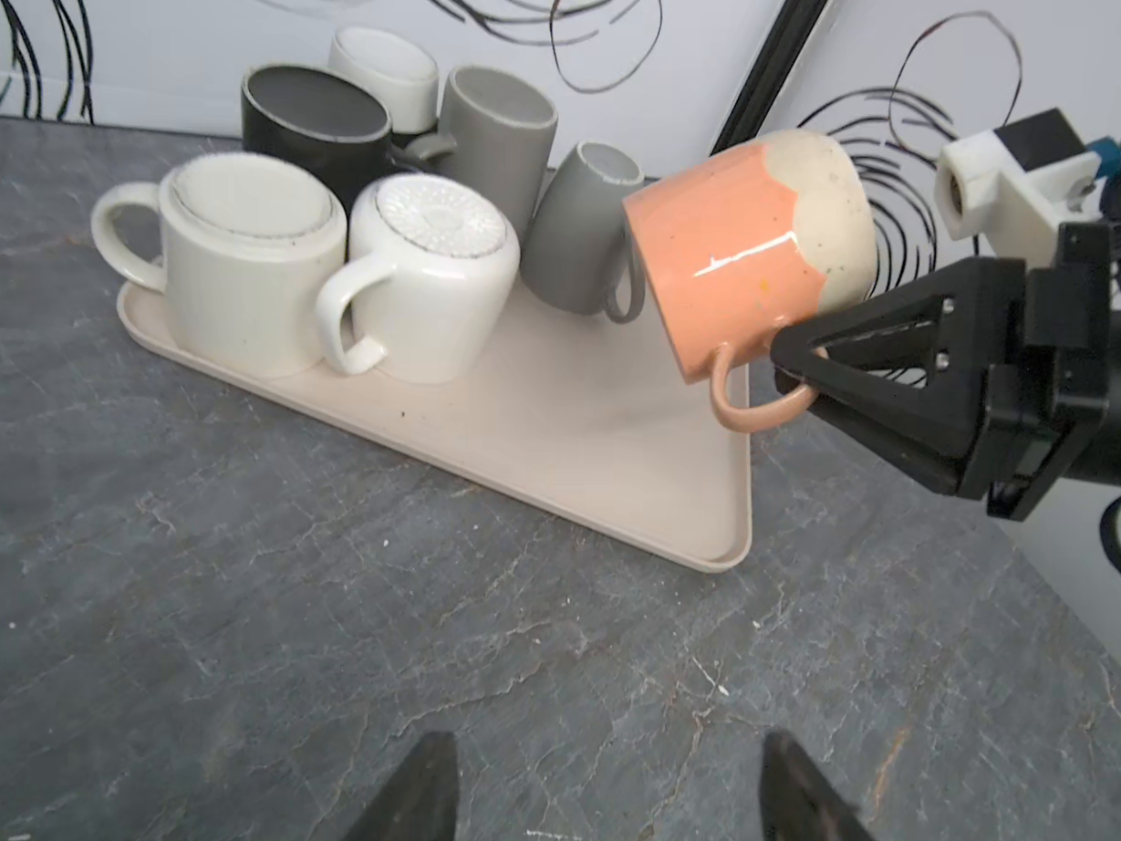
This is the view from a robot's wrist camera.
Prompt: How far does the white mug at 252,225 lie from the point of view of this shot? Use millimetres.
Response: 291mm.

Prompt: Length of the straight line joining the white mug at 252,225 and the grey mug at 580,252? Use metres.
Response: 0.218m.

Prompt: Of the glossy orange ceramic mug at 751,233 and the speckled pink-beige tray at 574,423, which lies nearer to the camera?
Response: The glossy orange ceramic mug.

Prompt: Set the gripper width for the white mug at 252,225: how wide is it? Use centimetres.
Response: 11.9cm.

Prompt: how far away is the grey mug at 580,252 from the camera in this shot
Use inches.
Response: 17.6in.

